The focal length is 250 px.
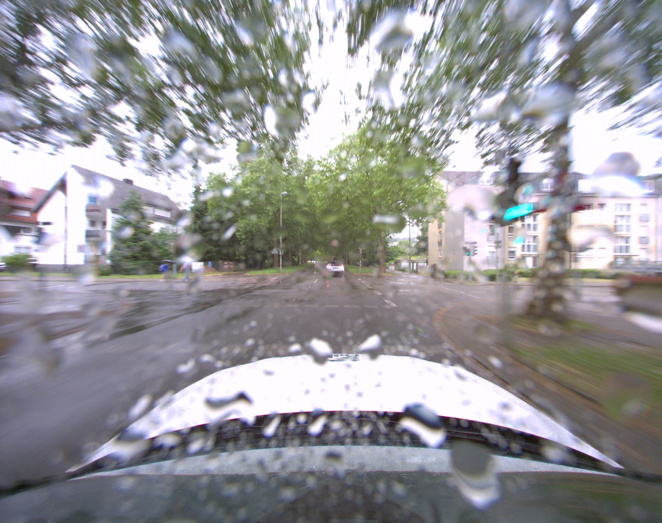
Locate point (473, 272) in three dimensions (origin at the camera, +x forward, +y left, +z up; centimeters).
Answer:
(2298, -1283, -116)

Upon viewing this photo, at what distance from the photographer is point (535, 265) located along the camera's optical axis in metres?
30.9

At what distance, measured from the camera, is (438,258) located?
126 ft

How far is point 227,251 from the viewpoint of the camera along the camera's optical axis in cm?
4552

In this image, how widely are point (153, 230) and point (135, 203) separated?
131 inches

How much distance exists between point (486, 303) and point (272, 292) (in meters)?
9.27

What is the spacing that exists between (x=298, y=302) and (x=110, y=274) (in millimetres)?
27193

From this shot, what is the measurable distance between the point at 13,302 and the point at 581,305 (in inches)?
810

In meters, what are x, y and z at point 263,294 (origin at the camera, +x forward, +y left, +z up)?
(10.97, 3.19, -1.51)

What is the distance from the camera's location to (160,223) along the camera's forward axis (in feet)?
113

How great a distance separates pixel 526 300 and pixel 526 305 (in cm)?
13

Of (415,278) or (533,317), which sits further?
(415,278)

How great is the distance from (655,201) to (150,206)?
64.3 m

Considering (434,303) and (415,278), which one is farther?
(415,278)

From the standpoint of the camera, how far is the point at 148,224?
92.2 ft

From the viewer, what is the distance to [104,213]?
2784 centimetres

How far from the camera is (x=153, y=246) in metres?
28.5

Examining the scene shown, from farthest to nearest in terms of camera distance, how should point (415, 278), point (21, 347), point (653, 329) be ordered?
point (415, 278) > point (653, 329) > point (21, 347)

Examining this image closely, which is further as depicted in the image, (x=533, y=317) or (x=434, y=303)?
(x=434, y=303)

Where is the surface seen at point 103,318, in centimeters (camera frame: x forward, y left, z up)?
(667, 625, -156)

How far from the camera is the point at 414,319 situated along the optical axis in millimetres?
6596

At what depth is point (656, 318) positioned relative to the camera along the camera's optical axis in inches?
270

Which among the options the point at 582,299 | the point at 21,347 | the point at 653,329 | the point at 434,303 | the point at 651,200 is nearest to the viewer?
the point at 21,347
